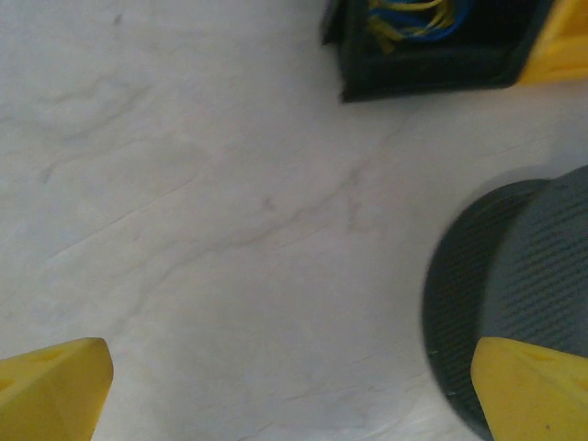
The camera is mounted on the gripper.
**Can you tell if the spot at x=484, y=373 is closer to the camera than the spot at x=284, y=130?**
yes

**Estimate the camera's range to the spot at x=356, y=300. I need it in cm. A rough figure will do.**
24cm

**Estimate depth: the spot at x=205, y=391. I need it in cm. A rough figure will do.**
23cm

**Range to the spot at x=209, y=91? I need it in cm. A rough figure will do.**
24cm

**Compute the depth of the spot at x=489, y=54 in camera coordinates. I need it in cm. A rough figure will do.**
22cm

